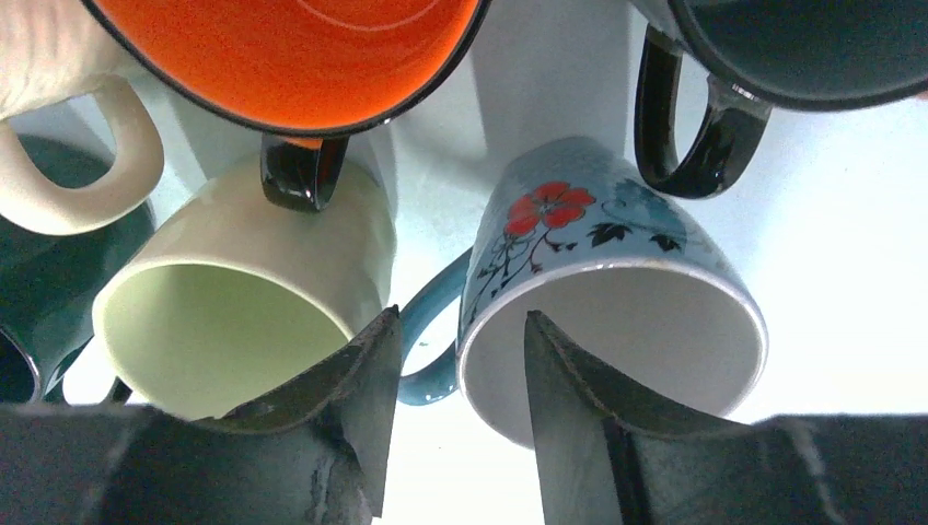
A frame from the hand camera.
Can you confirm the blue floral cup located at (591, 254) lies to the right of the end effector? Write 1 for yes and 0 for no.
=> 1
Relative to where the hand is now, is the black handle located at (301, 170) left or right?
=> Left.
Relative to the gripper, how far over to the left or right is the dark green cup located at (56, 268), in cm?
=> Left 14.9 cm.
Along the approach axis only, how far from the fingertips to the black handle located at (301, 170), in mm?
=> 19 mm.
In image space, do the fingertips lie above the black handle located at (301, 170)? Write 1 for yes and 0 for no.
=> 0.
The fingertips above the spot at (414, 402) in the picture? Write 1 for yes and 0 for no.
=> 1.
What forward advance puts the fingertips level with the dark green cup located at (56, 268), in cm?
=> 2.5 cm.
